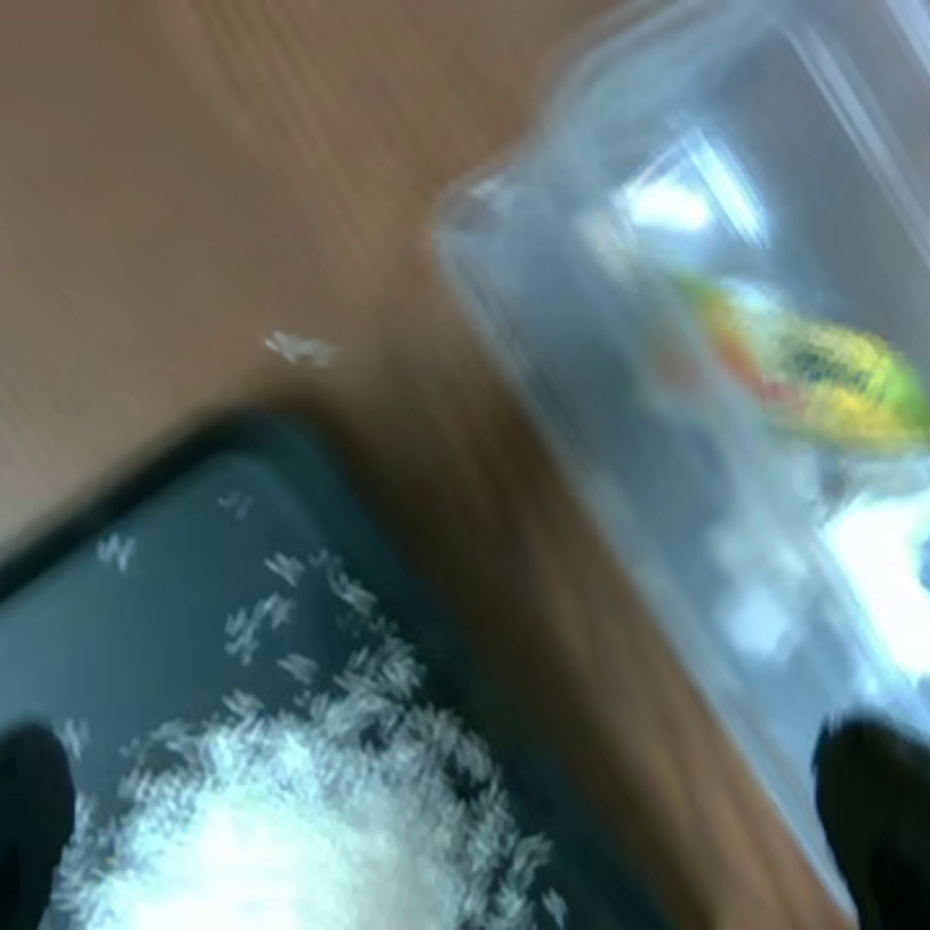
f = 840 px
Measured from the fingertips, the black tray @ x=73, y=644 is 201 millimetres away.
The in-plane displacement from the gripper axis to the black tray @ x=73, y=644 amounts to 113 millimetres to the left and 92 millimetres down.
